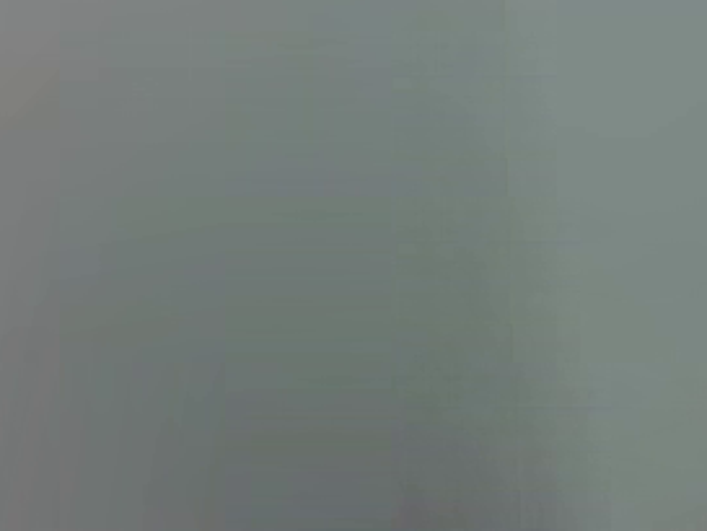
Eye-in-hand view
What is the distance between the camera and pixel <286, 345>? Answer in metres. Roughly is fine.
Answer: 0.21 m.
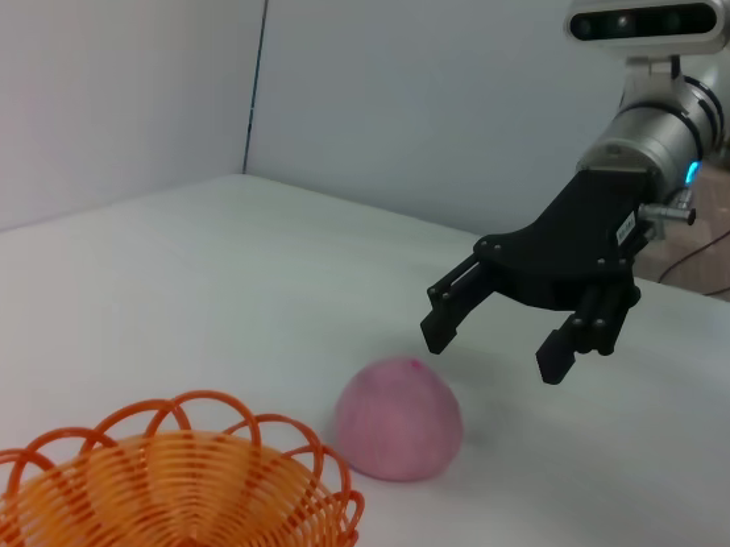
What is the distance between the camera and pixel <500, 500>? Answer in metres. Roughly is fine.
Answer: 0.37 m.
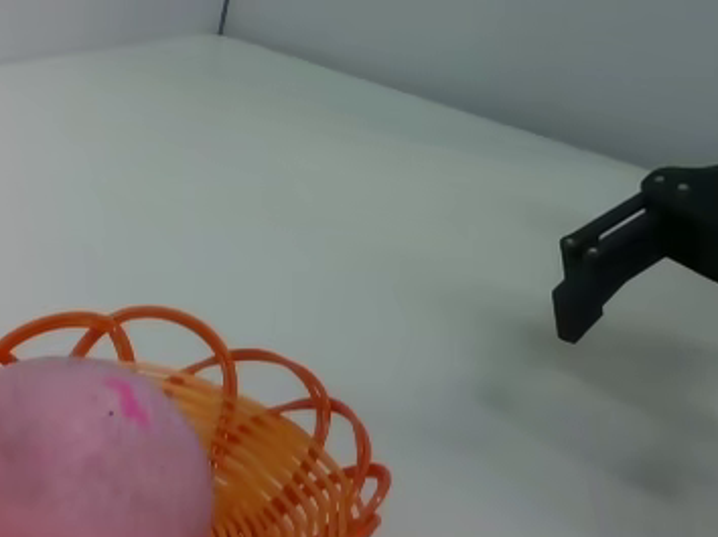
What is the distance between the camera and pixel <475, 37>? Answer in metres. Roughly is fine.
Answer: 0.81 m.
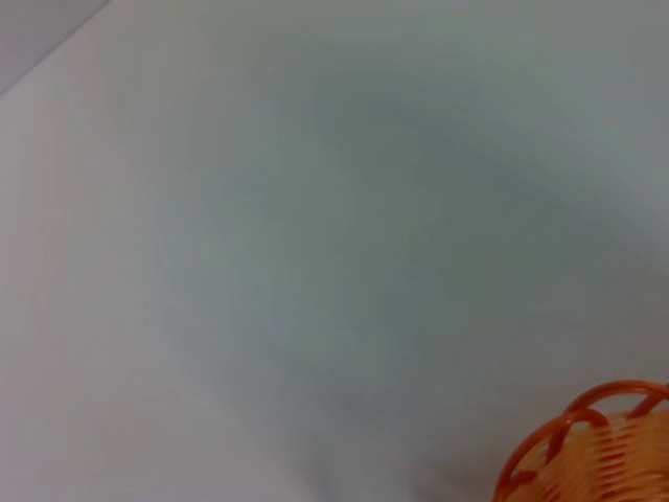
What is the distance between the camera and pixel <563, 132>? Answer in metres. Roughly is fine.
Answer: 0.27 m.
